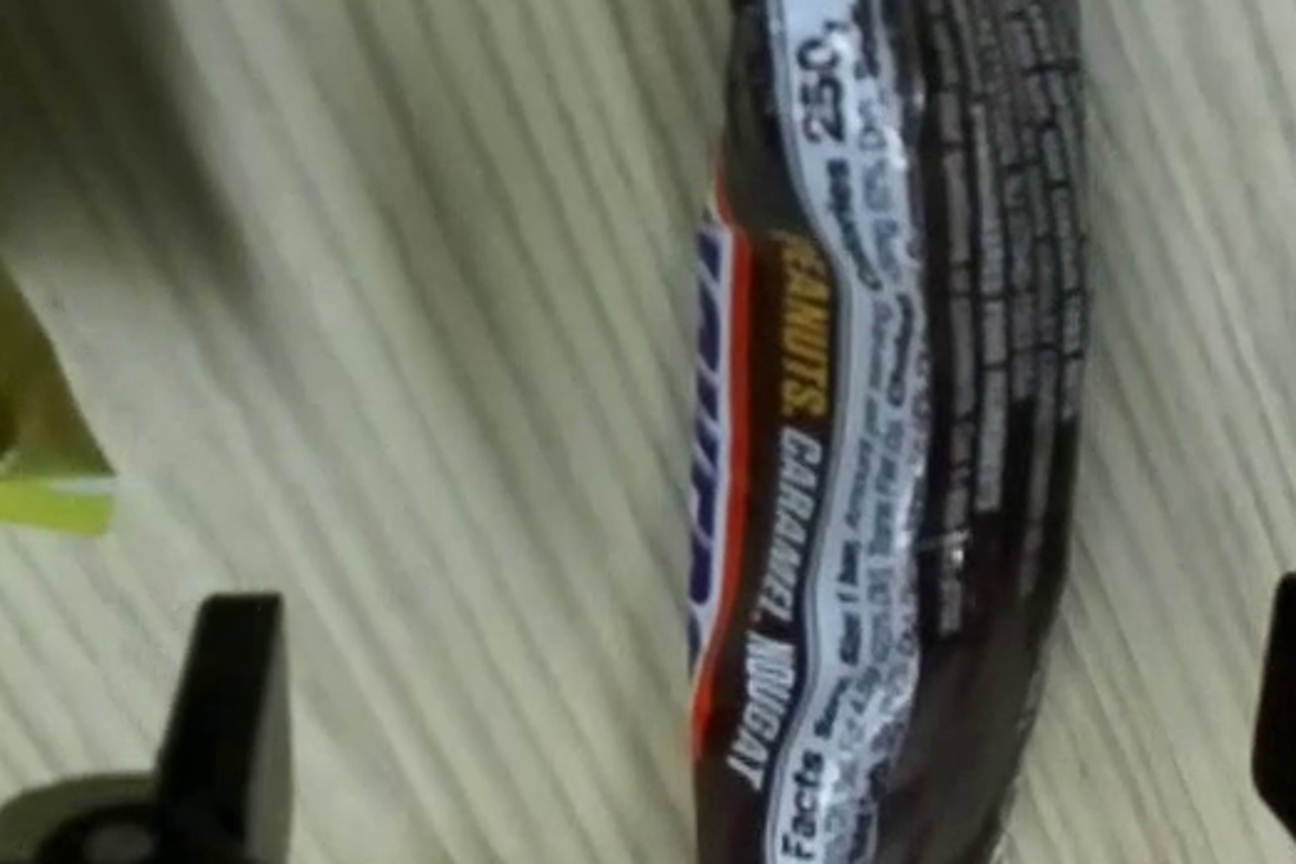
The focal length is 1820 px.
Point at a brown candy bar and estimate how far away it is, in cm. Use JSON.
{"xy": [892, 450], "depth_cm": 16.2}
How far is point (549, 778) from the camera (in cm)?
21.9
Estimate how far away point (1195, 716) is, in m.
0.207
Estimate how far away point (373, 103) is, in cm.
18.8
